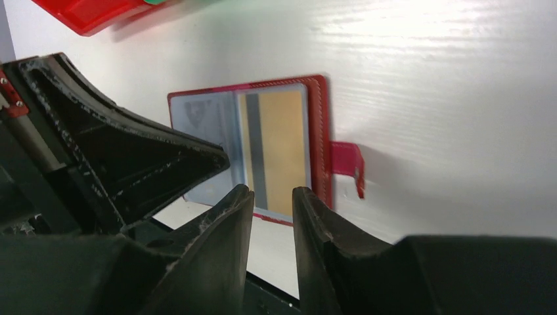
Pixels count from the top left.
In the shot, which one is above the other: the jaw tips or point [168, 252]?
the jaw tips

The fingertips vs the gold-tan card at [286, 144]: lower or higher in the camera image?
lower

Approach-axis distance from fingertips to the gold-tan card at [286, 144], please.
roughly 4.9 centimetres

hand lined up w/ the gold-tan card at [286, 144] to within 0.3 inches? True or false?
false

